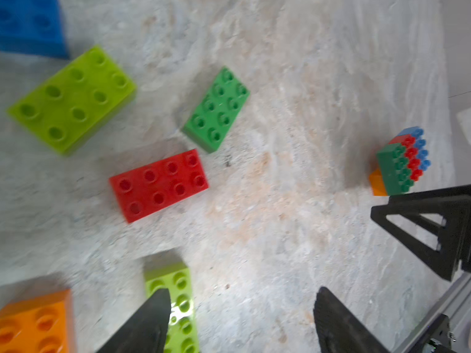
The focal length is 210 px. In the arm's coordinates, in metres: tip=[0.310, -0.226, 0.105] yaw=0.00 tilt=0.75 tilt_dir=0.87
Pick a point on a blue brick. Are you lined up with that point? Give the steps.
Blue brick: at (10, 16)
Where the gripper would land if lowered straight down: (188, 250)
Offset right in the image ≈ -0.104 m
Offset up in the image ≈ 0.133 m
Image right, in the arm's axes = (cos(yaw), sin(yaw)) = (cos(0.00), sin(0.00)) = (1.000, 0.000)
Image up, in the arm's axes = (-sin(yaw), cos(yaw)) = (0.000, 1.000)
Move = offset right × image right + offset up × image up = -0.104 × (1.000, 0.000) + 0.133 × (0.000, 1.000) = (-0.104, 0.133) m
Goal = tip + move = (0.310, -0.226) + (-0.104, 0.133) = (0.206, -0.093) m
Length of the move = √((-0.104)² + 0.133²) = 0.169 m
Lined up (within 0.02 m)? 0.169 ≥ 0.02, so no
